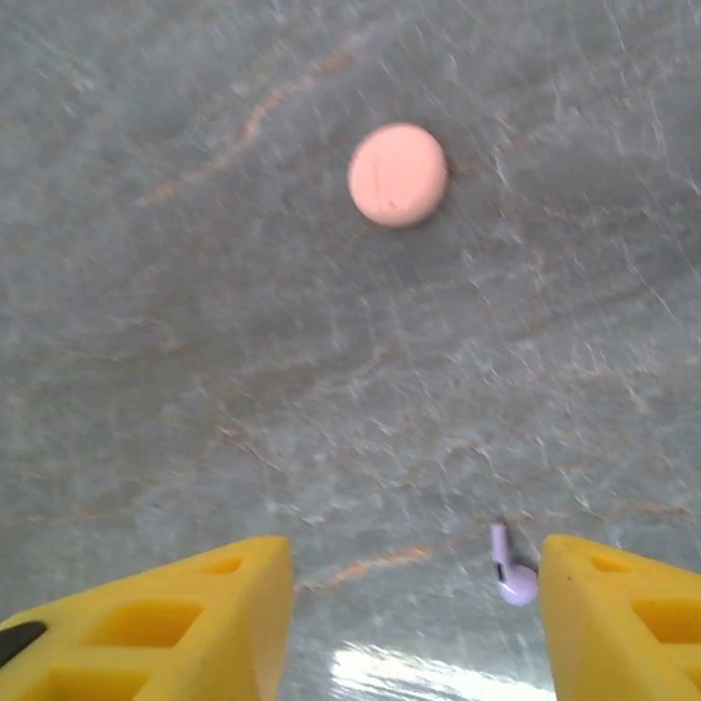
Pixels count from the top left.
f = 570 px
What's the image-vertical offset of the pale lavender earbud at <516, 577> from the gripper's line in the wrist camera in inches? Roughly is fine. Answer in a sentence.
Move 5 inches down.

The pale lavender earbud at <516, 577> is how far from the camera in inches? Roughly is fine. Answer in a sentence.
That's 9 inches.

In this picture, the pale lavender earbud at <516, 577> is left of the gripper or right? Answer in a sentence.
For the pale lavender earbud at <516, 577>, it's right.

